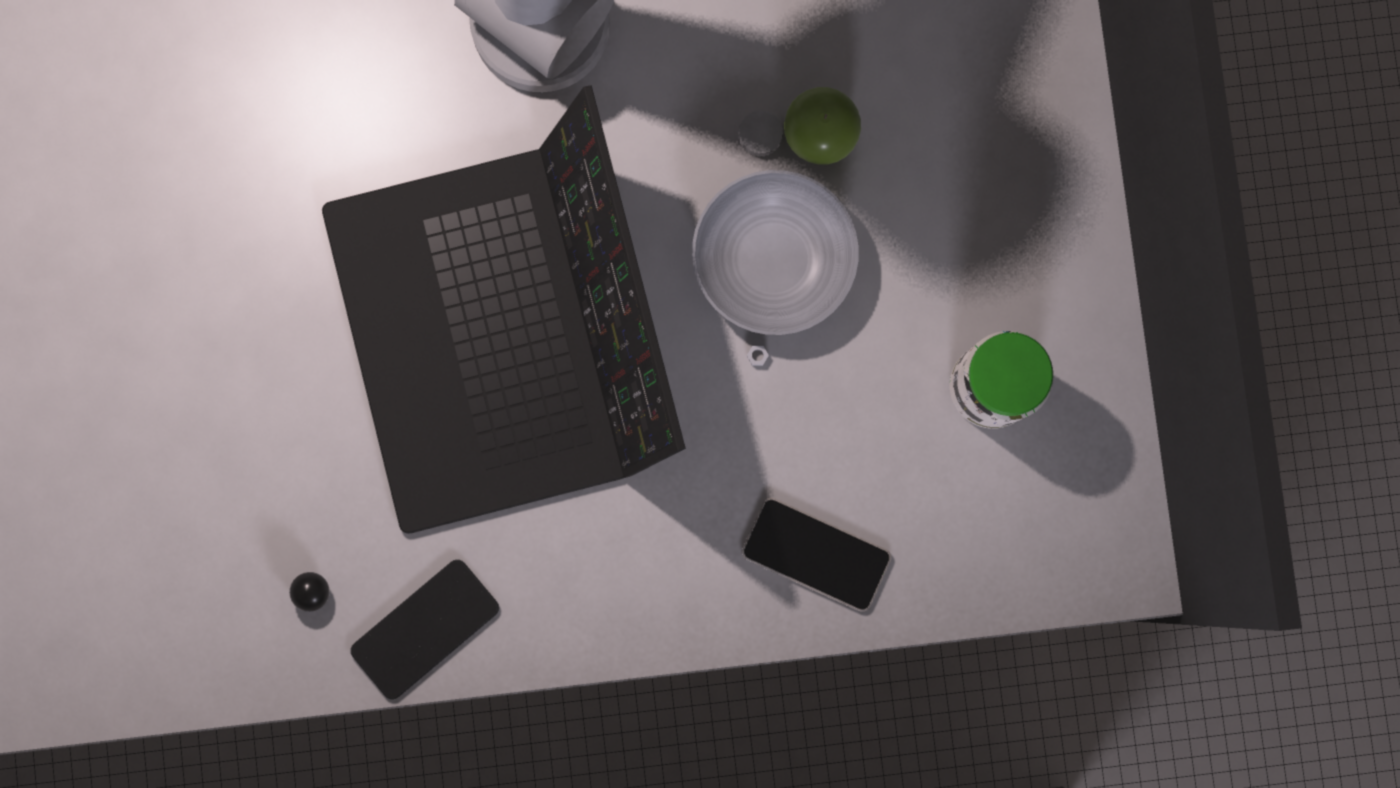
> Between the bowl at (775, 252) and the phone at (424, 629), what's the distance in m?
About 0.52 meters, straight-line.
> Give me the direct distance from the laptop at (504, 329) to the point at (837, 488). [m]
They're about 0.38 meters apart.
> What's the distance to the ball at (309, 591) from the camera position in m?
It's 2.05 meters away.
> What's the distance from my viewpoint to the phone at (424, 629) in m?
Close to 2.08 meters.
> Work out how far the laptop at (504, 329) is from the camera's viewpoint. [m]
The depth is 2.11 meters.
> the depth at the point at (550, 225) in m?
I'd estimate 2.12 meters.
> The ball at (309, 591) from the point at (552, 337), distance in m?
About 0.35 meters, straight-line.
